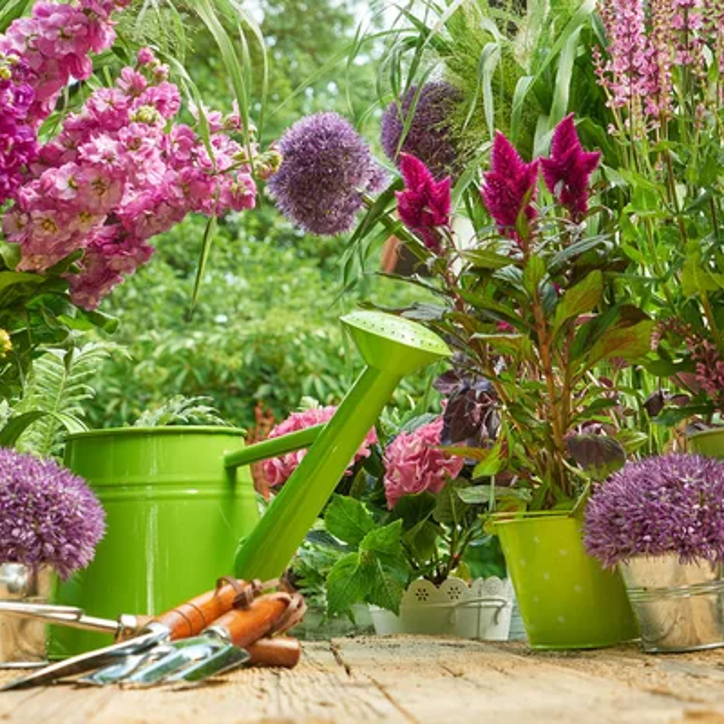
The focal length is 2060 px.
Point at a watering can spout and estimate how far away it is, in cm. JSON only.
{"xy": [333, 438], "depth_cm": 162.6}
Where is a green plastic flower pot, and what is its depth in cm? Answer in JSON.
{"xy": [563, 585], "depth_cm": 168.6}
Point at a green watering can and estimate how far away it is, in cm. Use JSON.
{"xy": [214, 489], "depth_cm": 168.0}
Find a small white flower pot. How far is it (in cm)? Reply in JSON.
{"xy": [451, 610], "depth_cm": 192.2}
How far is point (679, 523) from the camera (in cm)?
154.6
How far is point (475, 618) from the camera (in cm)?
192.7
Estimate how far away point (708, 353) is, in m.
1.688
